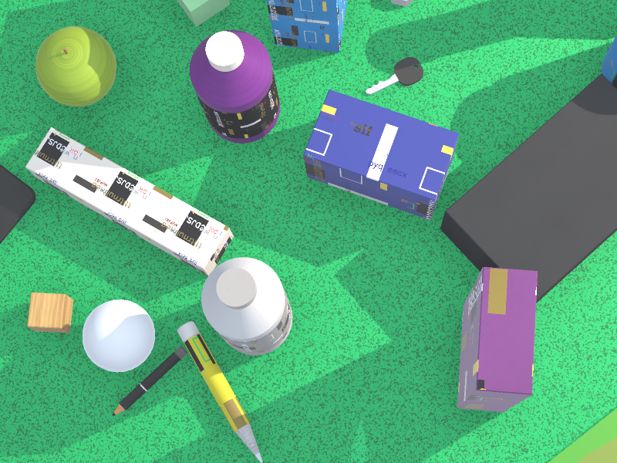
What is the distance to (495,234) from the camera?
0.955 metres

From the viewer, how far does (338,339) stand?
39.81 inches

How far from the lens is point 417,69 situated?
1.061m

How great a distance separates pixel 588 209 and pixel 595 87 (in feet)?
0.356

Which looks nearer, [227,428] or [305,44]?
[227,428]

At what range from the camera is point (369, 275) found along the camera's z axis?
1.023 m

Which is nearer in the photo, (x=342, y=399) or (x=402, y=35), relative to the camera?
(x=342, y=399)

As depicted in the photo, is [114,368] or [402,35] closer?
[114,368]

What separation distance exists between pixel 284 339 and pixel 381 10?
12.82 inches

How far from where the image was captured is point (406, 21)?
1.075 metres

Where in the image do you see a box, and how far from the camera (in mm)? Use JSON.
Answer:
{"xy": [130, 201], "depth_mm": 1010}

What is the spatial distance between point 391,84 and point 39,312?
1.249ft

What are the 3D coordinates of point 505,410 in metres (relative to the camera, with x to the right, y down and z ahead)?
(0.168, 0.153, 0.973)

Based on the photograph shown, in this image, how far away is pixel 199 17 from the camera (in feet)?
3.515

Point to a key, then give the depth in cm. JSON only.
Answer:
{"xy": [401, 75], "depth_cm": 106.0}

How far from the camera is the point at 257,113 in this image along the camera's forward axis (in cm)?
99.1

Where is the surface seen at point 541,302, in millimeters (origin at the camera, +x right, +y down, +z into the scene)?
(206, 63, 1009)

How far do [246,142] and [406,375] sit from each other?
0.259 metres

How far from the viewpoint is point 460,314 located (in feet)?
3.316
